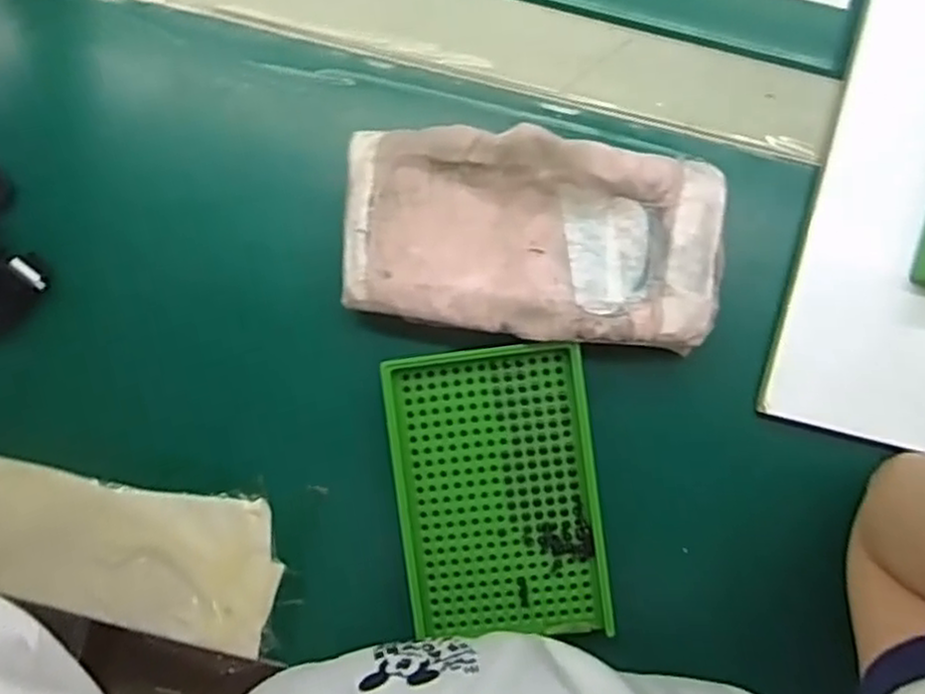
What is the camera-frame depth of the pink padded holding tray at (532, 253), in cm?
34.8
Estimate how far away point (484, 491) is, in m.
0.346
